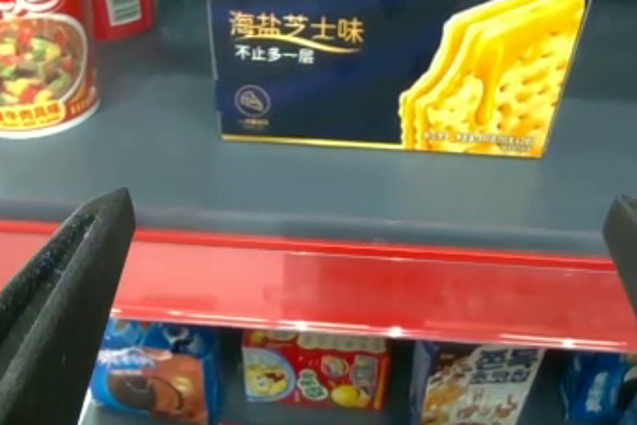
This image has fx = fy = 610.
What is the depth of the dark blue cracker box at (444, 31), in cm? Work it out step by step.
Actual size ≈ 15.1 cm
Endpoints: (210, 31), (580, 31)
Apparent size = 580 - 210 = 370 px
Depth = focal length * actual size / apparent size = 610 * 15.1 / 370 = 24.9 cm
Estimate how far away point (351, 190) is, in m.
0.257
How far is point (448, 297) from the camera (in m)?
0.239
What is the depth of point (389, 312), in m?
0.243
